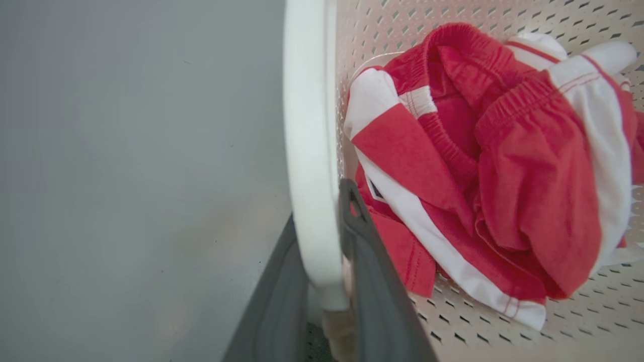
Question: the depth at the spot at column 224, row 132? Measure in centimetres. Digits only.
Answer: 36.4

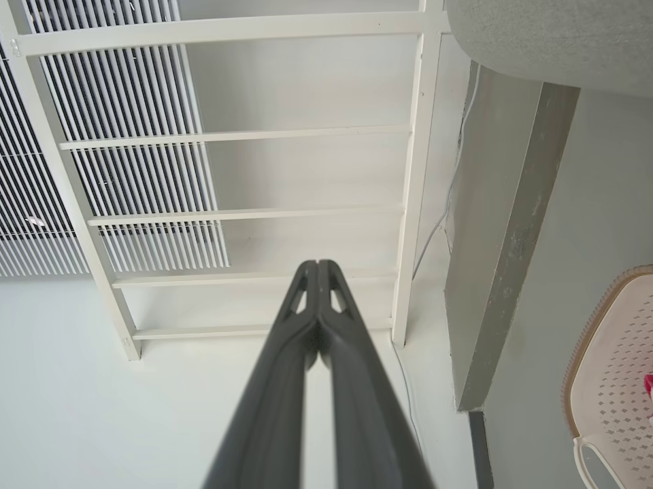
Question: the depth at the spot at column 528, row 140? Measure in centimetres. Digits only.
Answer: 64.8

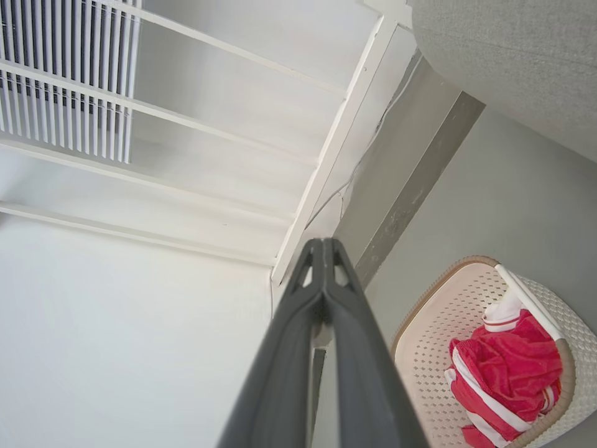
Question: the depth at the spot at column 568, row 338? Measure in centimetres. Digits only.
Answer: 29.2

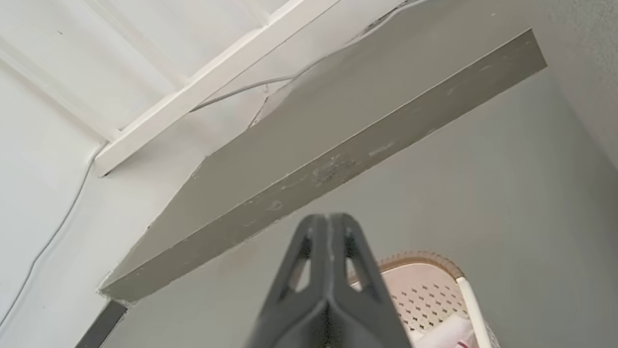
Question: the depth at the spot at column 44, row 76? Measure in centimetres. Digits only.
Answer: 87.8

